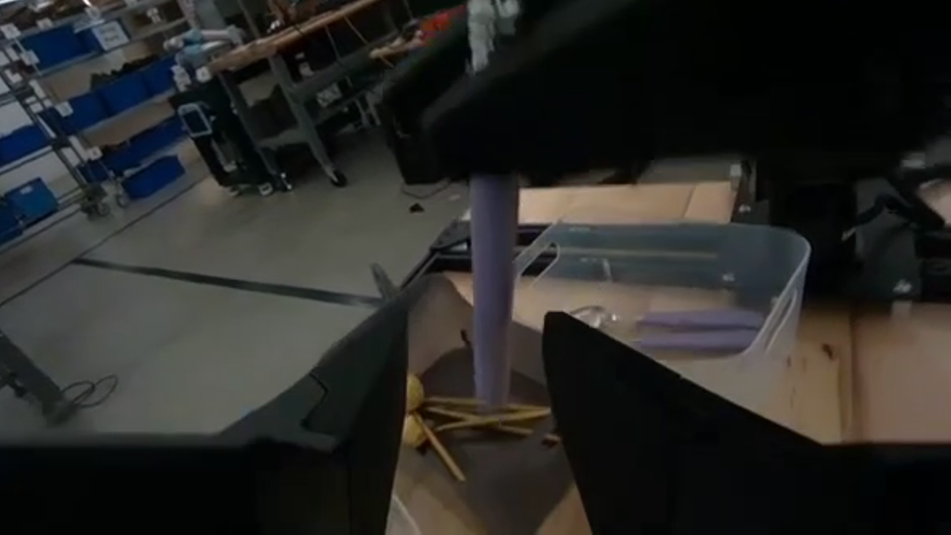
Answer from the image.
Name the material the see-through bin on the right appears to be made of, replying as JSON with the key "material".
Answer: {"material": "clear plastic"}
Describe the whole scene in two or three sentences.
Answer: A gripper's dark jaws frame a cluttered work area where a purple rod-like object hangs above some thin yellow sticks. A clear bin with purple items inside sits on a brown surface to the right. In the background are a grey floor, a workbench and shelves holding blue bins.
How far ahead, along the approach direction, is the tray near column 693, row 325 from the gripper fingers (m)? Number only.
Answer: 0.274
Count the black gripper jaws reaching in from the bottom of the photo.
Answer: Two jaws.
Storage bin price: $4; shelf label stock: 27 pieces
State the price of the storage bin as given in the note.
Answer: $4
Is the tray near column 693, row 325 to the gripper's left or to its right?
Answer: right
